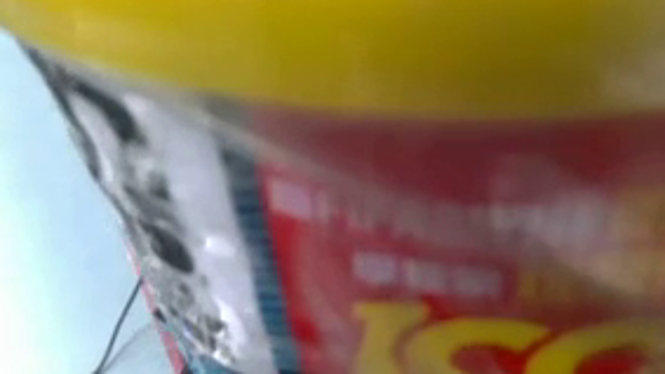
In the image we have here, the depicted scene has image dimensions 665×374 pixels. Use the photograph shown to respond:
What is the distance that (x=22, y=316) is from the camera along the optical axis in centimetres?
146.1

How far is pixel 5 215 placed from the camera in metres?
1.62

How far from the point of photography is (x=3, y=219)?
161.6cm

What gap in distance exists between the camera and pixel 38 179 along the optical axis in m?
1.68

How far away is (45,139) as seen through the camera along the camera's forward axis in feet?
5.73

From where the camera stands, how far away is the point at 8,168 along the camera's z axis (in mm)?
1706

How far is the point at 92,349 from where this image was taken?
4.607 feet

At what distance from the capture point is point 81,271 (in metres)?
1.52
